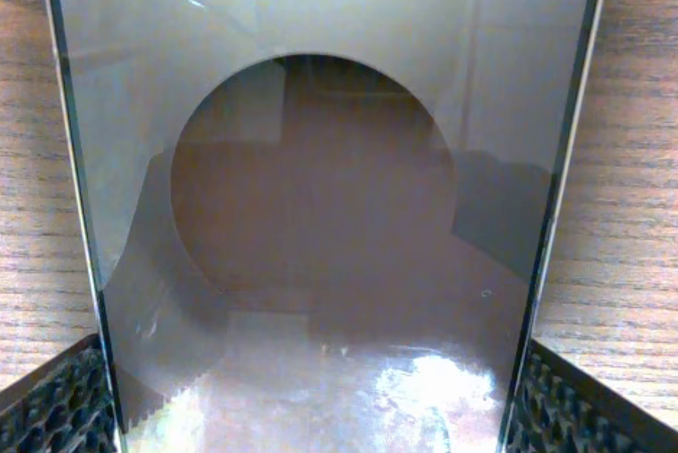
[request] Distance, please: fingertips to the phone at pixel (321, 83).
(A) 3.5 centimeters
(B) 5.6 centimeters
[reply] (B)
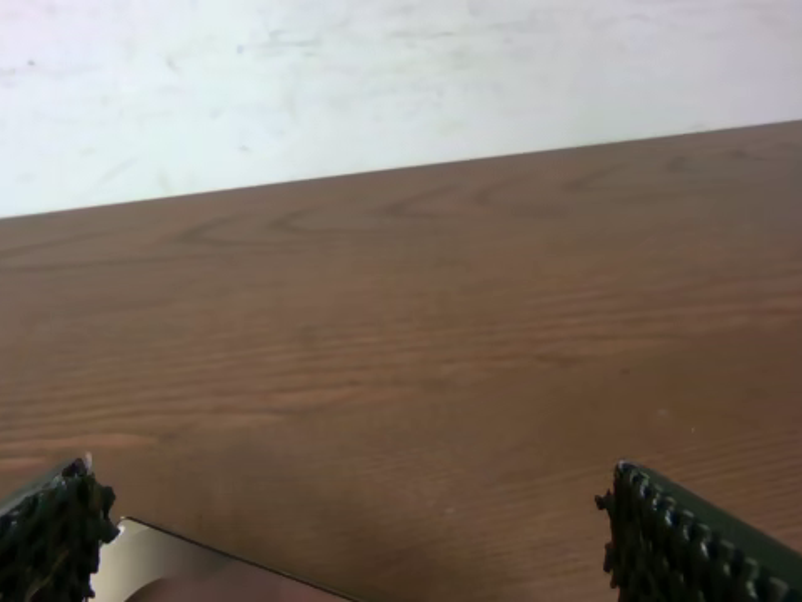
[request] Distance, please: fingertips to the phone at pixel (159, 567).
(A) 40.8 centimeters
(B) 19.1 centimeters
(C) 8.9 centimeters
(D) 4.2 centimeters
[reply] (B)
